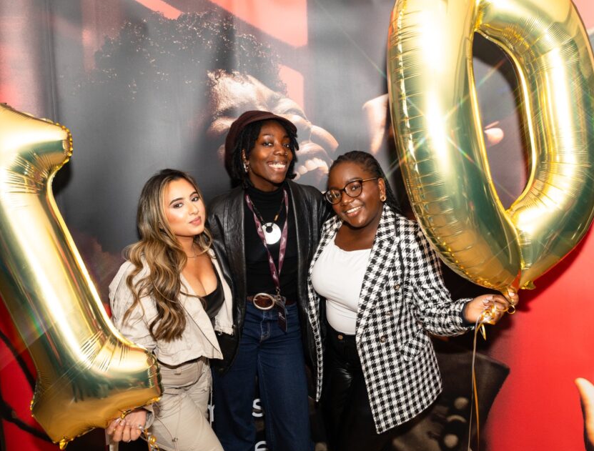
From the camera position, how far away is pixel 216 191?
2032mm

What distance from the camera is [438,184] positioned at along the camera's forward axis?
4.22ft

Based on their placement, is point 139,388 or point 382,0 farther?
point 382,0

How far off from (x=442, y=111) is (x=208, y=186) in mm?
1079

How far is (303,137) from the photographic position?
202 centimetres

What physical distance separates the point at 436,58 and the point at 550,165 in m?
0.56

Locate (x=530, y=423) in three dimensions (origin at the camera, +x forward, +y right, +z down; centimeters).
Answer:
(205, 102, 86)

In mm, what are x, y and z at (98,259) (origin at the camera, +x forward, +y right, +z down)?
(2013, -840, 146)

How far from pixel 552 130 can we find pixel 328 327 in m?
0.99

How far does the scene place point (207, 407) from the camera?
1819mm

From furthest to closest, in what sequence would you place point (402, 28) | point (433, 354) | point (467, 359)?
point (467, 359) > point (433, 354) > point (402, 28)

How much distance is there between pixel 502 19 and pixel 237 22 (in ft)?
3.28

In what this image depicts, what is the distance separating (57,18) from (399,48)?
1.35m

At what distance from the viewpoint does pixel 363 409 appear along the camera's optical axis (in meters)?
1.66

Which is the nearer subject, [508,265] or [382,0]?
[508,265]

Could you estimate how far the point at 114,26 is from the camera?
1.91m

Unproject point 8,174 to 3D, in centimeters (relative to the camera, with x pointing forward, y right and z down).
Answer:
(131, -79, -14)

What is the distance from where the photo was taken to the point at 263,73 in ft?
6.47

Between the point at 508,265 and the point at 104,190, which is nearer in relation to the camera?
the point at 508,265

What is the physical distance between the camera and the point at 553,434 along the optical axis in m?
2.03

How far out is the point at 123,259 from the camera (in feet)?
6.62

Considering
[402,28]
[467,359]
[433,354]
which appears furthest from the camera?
[467,359]

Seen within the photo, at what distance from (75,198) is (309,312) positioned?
1074 mm
